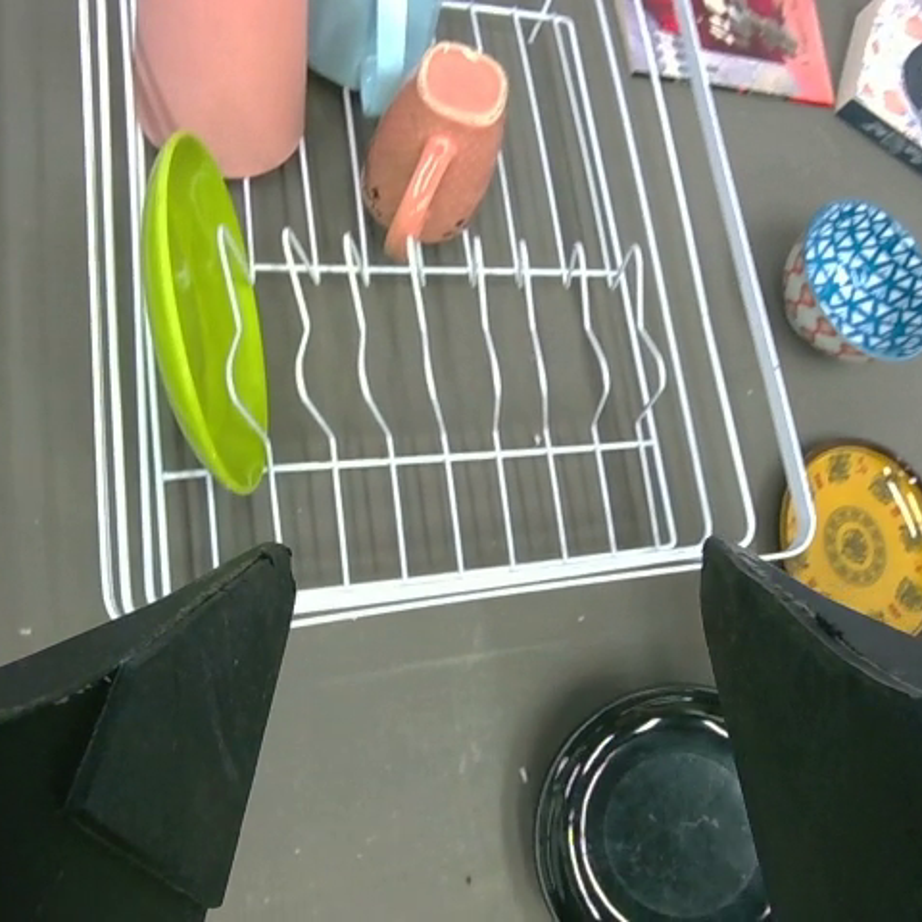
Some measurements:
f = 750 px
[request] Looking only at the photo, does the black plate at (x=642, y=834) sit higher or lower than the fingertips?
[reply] Lower.
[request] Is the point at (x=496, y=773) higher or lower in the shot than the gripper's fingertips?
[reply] Lower.
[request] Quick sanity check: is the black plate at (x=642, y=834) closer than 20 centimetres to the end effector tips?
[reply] No.
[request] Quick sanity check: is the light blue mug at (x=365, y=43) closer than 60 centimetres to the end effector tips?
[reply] Yes.
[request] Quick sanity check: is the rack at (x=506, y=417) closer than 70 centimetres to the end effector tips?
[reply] Yes.
